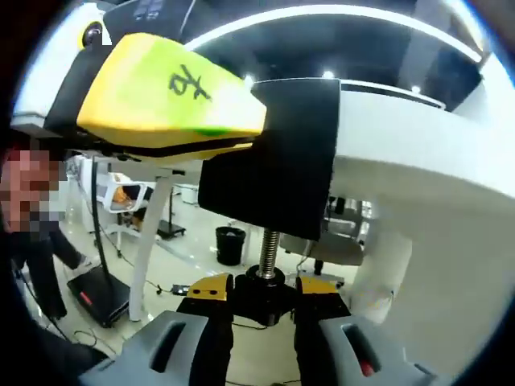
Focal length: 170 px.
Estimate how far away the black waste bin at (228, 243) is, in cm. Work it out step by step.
True size ≈ 22.4 cm
Opposite edges: (216, 246), (243, 246)
Apparent size = 243 - 216 = 27 px
Depth = focal length * true size / apparent size = 170 * 22.4 / 27 = 141.0 cm
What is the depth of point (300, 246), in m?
0.90
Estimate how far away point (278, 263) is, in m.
1.49
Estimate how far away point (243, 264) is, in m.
1.36
